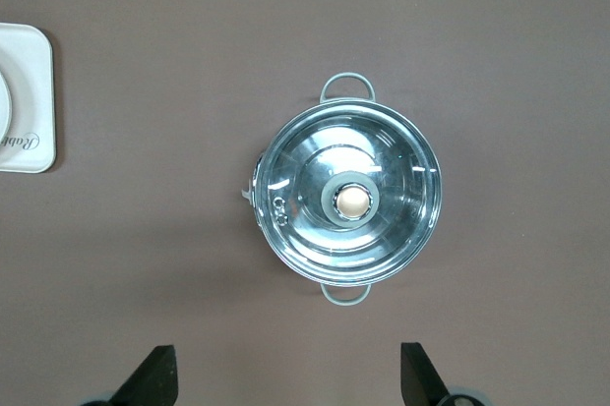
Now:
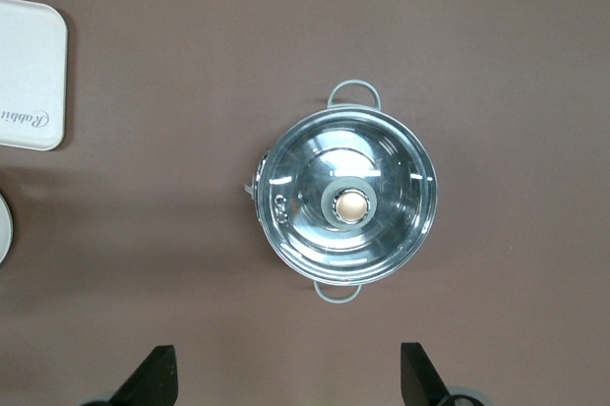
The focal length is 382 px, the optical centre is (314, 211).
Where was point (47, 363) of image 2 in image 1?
[55, 390]
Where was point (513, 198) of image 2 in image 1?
[520, 183]
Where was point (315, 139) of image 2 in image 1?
[310, 138]
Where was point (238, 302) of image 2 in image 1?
[245, 313]
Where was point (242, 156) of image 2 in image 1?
[238, 162]
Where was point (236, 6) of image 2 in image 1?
[220, 10]
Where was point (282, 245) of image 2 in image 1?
[285, 248]
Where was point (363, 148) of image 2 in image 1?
[361, 144]
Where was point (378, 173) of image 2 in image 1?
[379, 168]
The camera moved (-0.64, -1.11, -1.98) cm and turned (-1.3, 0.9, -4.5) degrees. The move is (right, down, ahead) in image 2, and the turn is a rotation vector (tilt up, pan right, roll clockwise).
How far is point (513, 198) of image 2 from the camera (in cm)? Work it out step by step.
Same point in image 1: (520, 183)
Lens distortion: small
With the camera's turn undone = (520, 183) rotated by (1.3, -0.9, 4.5) degrees = (514, 190)
Parallax in y = 190 - 198 = -8 px, too small to triangulate
Estimated depth ~ 64.4 cm
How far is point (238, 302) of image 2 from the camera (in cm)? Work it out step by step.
Same point in image 1: (245, 313)
Lens distortion: small
With the camera's turn undone = (245, 313) rotated by (1.3, -0.9, 4.5) degrees = (232, 298)
Parallax in x = 232 - 238 = -6 px, too small to triangulate
Estimated depth ~ 66.8 cm
